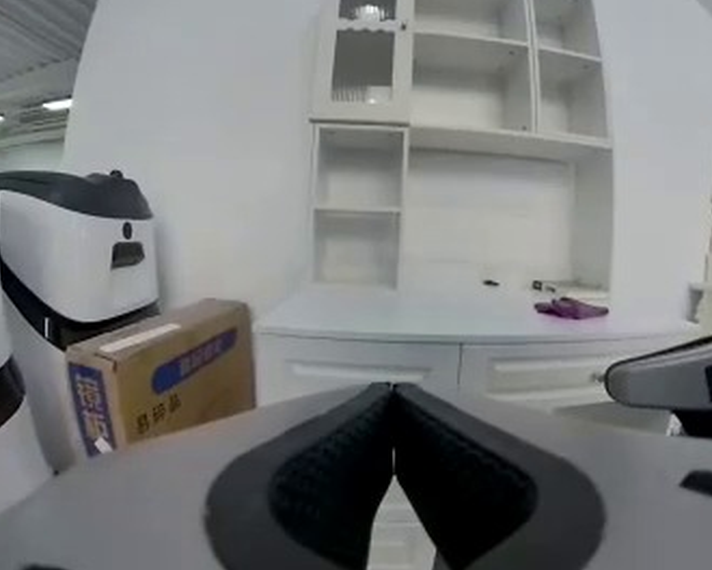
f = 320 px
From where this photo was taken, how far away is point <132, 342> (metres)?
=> 0.650 m
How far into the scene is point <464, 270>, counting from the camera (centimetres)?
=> 113.4 cm
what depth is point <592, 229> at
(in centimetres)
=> 95.8 cm
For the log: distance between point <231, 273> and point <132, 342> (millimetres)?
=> 563 mm
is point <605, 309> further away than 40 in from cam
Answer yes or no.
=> no
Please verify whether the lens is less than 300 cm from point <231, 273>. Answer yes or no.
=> yes
